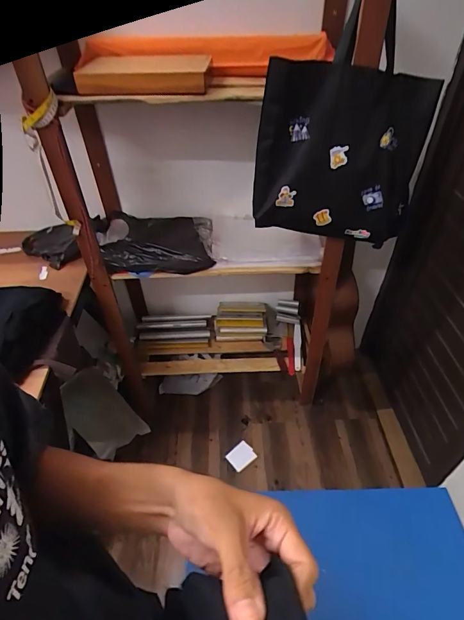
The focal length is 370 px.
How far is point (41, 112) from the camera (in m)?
0.829
